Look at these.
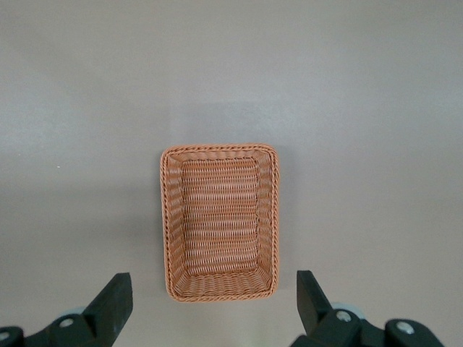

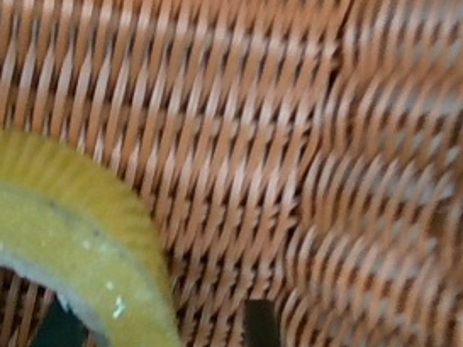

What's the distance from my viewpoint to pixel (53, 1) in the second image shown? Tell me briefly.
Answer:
Roughly 16.7 cm.
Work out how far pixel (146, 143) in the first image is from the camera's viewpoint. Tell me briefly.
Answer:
Depth: 61.8 cm.
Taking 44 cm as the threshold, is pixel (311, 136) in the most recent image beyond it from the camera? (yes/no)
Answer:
No
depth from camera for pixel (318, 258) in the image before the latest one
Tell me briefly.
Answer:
Around 66.8 cm.
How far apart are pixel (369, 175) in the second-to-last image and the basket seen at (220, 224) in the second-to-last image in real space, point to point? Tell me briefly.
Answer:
approx 36.5 cm
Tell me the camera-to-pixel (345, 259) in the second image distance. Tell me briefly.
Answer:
About 17.8 cm.
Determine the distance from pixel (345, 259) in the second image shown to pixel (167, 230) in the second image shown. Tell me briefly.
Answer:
Best guess: 5.1 cm.
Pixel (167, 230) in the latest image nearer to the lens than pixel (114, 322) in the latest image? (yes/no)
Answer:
No
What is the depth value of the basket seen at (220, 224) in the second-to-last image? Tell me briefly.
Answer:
65.0 cm.
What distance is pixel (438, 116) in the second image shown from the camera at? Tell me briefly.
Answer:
Maybe 15.3 cm.
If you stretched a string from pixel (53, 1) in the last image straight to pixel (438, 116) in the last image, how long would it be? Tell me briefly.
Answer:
My estimate is 10.1 cm.
